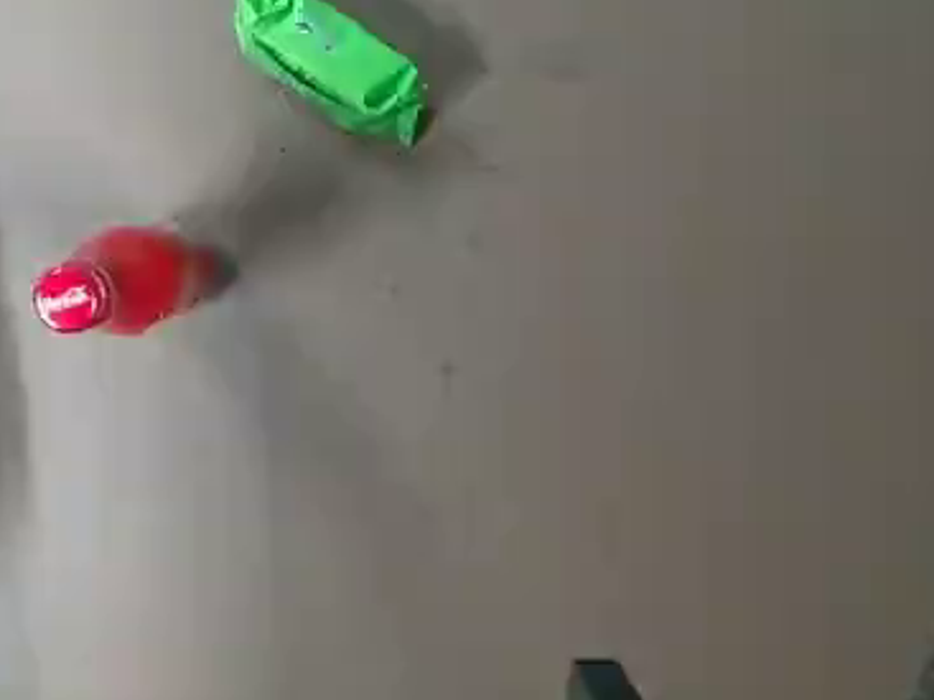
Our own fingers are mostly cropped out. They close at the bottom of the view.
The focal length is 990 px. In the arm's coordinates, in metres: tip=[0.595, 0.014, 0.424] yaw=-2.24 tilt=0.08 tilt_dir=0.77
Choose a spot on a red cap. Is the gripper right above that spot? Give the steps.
Red cap: at (72, 294)
Going straight down, the gripper lands at: (382, 339)
Gap right in the image ≈ -0.115 m
Gap up in the image ≈ 0.042 m
Image right, in the arm's axes = (cos(yaw), sin(yaw)) = (cos(-2.24), sin(-2.24)) = (-0.620, -0.784)
Image up, in the arm's axes = (-sin(yaw), cos(yaw)) = (0.784, -0.620)
Move = gap right * image right + gap up * image up = -0.115 * (-0.620, -0.784) + 0.042 * (0.784, -0.620) = (0.104, 0.064) m
Target = tip + move = (0.595, 0.014) + (0.104, 0.064) = (0.699, 0.078) m
Length of the move = sqrt(0.104^2 + 0.064^2) = 0.122 m
Lined up (within 0.02 m)? 0.122 >= 0.02, so no
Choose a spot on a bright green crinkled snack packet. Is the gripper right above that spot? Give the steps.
Bright green crinkled snack packet: at (299, 39)
Going straight down, the gripper lands at: (382, 339)
Gap right in the image ≈ -0.038 m
Gap up in the image ≈ 0.161 m
Image right, in the arm's axes = (cos(yaw), sin(yaw)) = (cos(-2.24), sin(-2.24)) = (-0.620, -0.784)
Image up, in the arm's axes = (-sin(yaw), cos(yaw)) = (0.784, -0.620)
Move = gap right * image right + gap up * image up = -0.038 * (-0.620, -0.784) + 0.161 * (0.784, -0.620) = (0.150, -0.070) m
Target = tip + move = (0.595, 0.014) + (0.150, -0.070) = (0.745, -0.056) m
Length of the move = sqrt(0.150^2 + (-0.070)^2) = 0.166 m
Lined up (within 0.02 m)? 0.166 >= 0.02, so no
